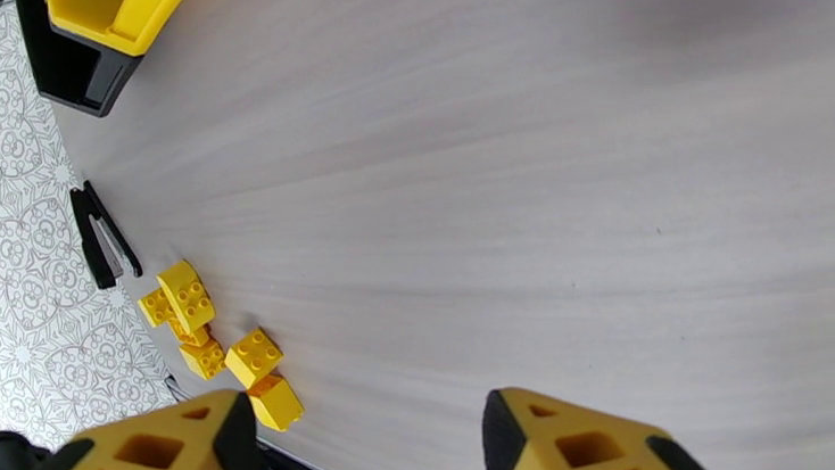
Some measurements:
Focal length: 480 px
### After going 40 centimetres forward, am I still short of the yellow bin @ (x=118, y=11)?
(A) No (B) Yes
A

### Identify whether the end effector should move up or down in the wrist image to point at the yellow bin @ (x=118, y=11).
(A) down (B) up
B

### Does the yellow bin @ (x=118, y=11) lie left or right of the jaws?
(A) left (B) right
A

